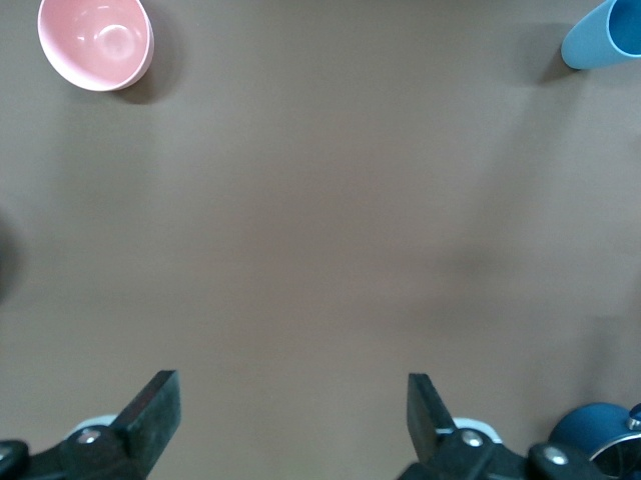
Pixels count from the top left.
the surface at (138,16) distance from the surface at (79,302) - 16.6 inches
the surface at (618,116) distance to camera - 21.0 inches
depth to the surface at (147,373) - 24.3 inches
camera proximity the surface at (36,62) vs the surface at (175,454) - The surface at (36,62)
